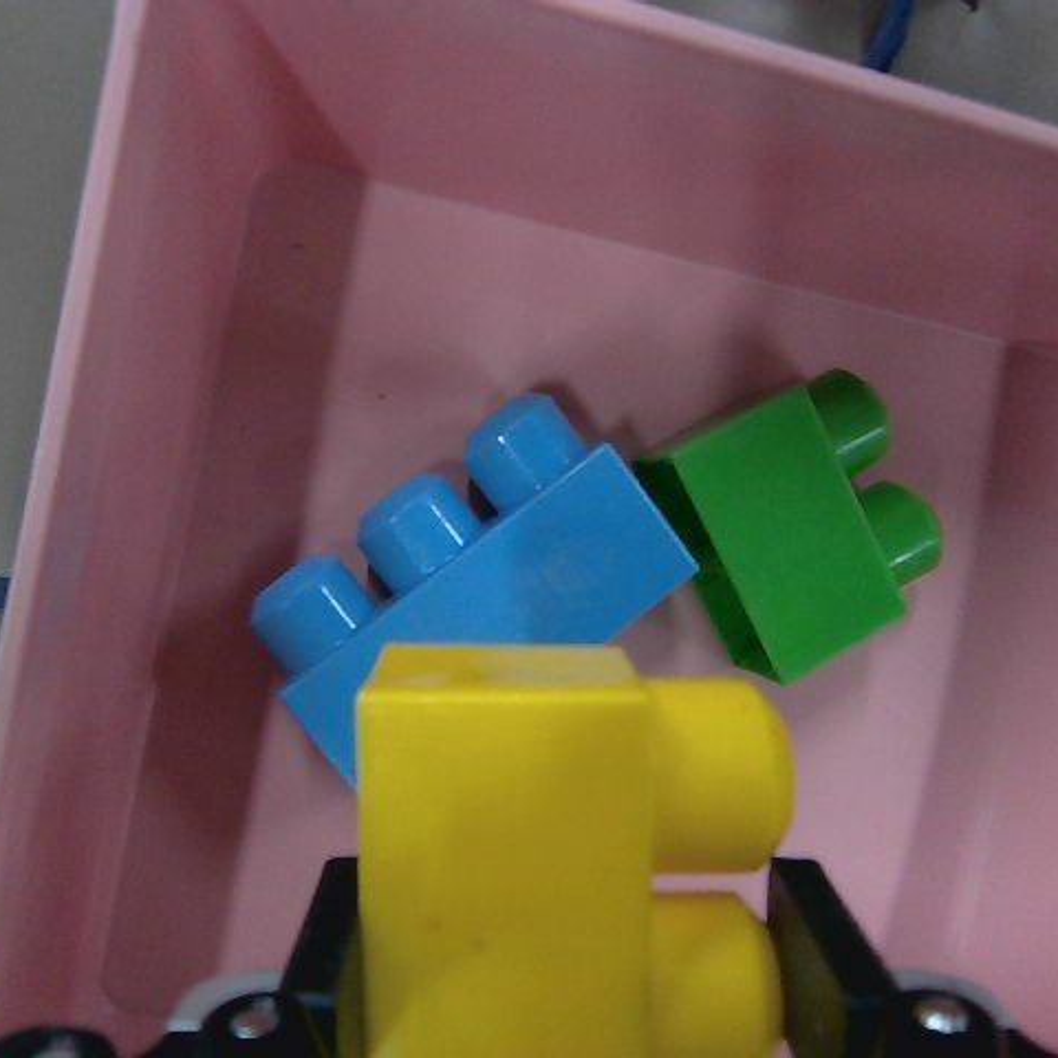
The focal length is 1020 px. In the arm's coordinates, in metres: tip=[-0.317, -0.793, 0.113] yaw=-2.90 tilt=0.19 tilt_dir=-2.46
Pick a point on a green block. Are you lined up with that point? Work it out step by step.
Green block: at (810, 560)
Spot straight below the gripper: (583, 899)
Offset right in the picture ≈ 0.075 m
Offset up in the picture ≈ 0.046 m
Picture right, in the arm's axes = (cos(yaw), sin(yaw)) = (cos(-2.90), sin(-2.90)) = (-0.971, -0.239)
Picture up, in the arm's axes = (-sin(yaw), cos(yaw)) = (0.239, -0.971)
Move = offset right × picture right + offset up × picture up = 0.075 × (-0.971, -0.239) + 0.046 × (0.239, -0.971) = (-0.062, -0.063) m
Goal = tip + move = (-0.317, -0.793) + (-0.062, -0.063) = (-0.379, -0.856) m
Distance to move = √((-0.062)² + (-0.063)²) = 0.088 m
Lined up (within 0.02 m)? 0.088 ≥ 0.02, so no
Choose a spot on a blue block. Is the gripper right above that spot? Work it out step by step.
Blue block: at (578, 552)
Spot straight below the gripper: (583, 899)
Offset right in the picture ≈ 0.019 m
Offset up in the picture ≈ 0.050 m
Picture right, in the arm's axes = (cos(yaw), sin(yaw)) = (cos(-2.90), sin(-2.90)) = (-0.971, -0.239)
Picture up, in the arm's axes = (-sin(yaw), cos(yaw)) = (0.239, -0.971)
Move = offset right × picture right + offset up × picture up = 0.019 × (-0.971, -0.239) + 0.050 × (0.239, -0.971) = (-0.006, -0.053) m
Goal = tip + move = (-0.317, -0.793) + (-0.006, -0.053) = (-0.323, -0.846) m
Distance to move = √((-0.006)² + (-0.053)²) = 0.053 m
Lined up (within 0.02 m)? 0.053 ≥ 0.02, so no
